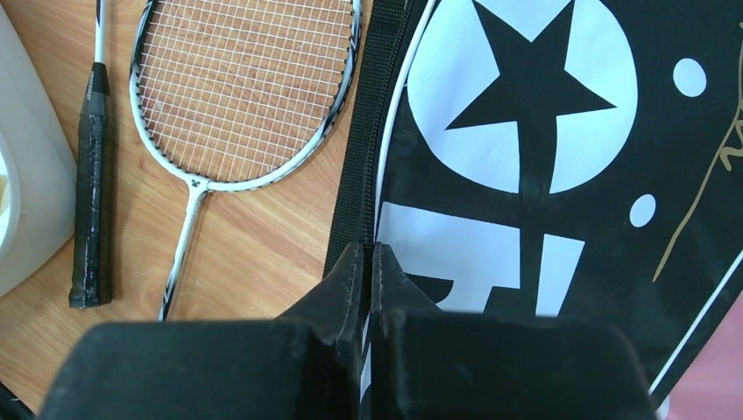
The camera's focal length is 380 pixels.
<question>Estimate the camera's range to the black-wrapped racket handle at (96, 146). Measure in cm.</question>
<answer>31.6 centimeters</answer>
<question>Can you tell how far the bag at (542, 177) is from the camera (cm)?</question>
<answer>19.4 centimeters</answer>
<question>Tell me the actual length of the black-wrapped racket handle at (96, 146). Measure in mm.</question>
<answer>208 millimeters</answer>
